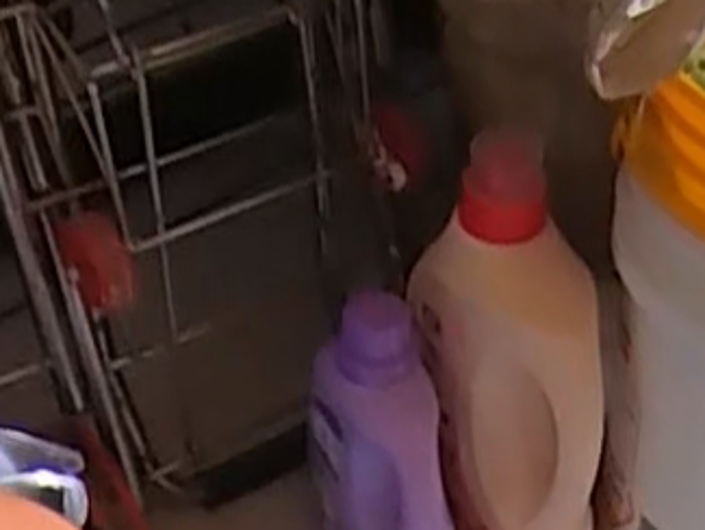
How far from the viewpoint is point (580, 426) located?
0.93m

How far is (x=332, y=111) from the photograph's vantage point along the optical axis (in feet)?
3.31

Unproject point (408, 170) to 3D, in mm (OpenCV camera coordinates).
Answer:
(44, -72, 1025)

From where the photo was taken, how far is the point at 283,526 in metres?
1.07

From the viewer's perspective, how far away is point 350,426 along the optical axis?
913 mm

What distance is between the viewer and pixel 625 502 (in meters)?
0.96

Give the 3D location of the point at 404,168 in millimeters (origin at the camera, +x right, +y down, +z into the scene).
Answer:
(40, -74, 1018)

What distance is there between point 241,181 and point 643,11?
38.8 centimetres

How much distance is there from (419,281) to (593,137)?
16.9cm

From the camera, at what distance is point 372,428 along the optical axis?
2.975 feet

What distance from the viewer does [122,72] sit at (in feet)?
2.80

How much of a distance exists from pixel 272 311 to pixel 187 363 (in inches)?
6.94

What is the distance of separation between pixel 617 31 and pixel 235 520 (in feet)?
1.81

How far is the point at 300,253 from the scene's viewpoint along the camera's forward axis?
1.13m

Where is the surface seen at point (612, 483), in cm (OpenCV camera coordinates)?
(19.2, 16.1, 96.3)

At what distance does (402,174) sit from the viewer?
1.02 metres

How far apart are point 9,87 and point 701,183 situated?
0.44m
